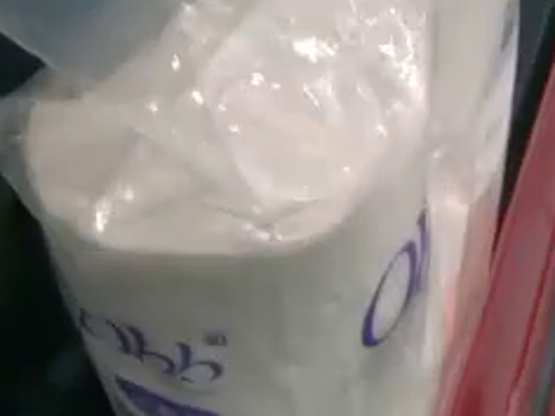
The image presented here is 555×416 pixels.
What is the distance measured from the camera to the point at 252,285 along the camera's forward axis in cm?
11.6

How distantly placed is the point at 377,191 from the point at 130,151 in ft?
0.128

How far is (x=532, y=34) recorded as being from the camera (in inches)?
15.27

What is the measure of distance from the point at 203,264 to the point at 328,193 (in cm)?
2.1

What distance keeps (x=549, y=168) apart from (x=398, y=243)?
242mm

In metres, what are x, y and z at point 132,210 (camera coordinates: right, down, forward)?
(-0.021, 0.000, 0.114)

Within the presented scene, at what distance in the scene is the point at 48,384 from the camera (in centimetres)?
28.0

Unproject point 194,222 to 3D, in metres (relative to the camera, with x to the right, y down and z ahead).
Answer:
(-0.012, 0.002, 0.113)

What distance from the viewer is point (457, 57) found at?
0.528ft

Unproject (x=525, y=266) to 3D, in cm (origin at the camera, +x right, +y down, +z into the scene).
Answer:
(10.0, 2.4, 31.6)

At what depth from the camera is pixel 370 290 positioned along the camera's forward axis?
5.19 inches

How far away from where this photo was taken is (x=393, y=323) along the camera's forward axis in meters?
0.145

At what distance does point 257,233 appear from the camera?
11.2 cm

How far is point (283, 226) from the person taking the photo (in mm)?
112

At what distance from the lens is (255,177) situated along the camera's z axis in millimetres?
114

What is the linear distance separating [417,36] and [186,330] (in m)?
0.066
